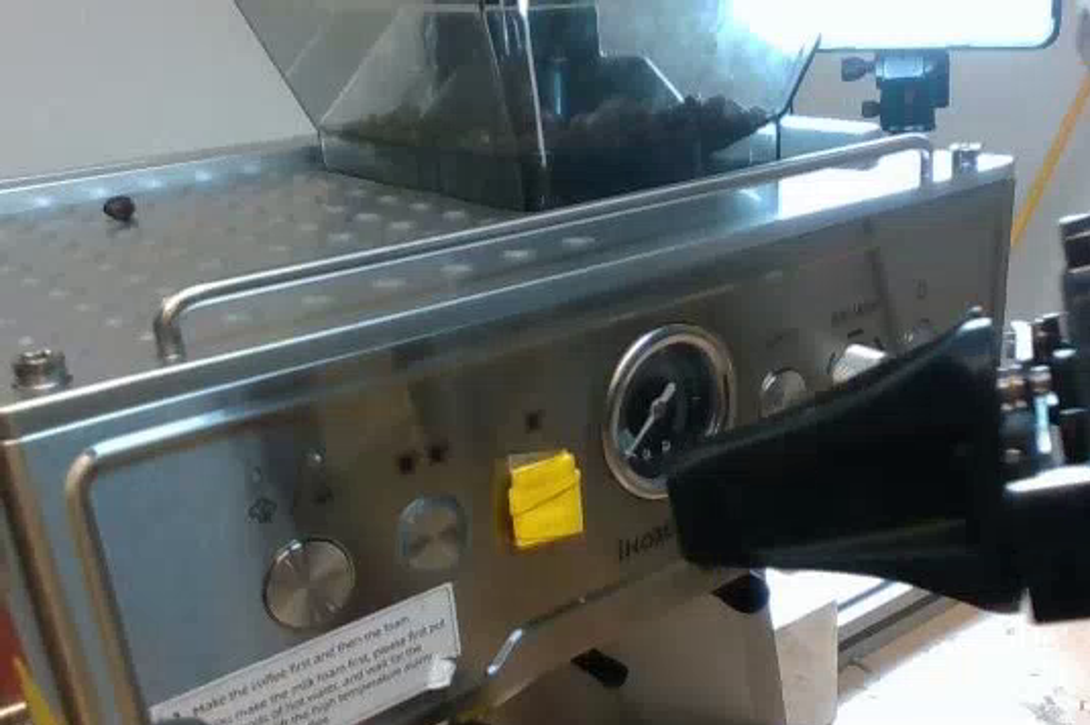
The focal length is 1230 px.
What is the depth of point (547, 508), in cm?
29.0
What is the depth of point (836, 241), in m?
0.348
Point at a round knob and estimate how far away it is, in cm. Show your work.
Location: (310, 581)
Opposite edges: (287, 627), (330, 540)
Span in pixels = sqrt((330 - 287)^2 + (627 - 540)^2) = 97 px
True span: about 2.0 cm
Depth = focal length * true span / span in pixels = 1230 * 2.0 / 97 = 25.4 cm
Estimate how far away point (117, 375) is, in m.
0.220
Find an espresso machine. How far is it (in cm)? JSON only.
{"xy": [408, 469], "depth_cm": 26.2}
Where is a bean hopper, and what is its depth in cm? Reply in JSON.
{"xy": [530, 92], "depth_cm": 34.0}
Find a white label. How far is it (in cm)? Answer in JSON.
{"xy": [308, 683], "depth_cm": 26.1}
